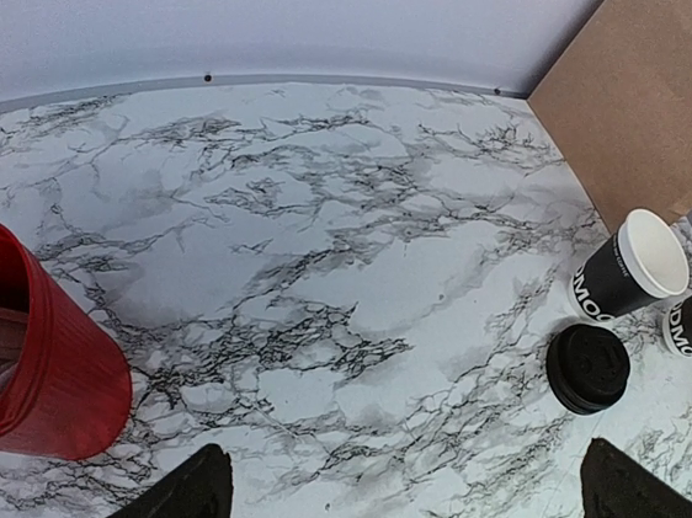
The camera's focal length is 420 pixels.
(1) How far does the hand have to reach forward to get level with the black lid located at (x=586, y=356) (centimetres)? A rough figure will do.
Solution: 22 centimetres.
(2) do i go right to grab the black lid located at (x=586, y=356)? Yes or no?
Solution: Yes.
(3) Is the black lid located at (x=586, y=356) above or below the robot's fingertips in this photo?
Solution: Above.
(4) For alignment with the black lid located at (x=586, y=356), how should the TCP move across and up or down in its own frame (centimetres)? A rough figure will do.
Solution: Right 17 centimetres; down 14 centimetres.
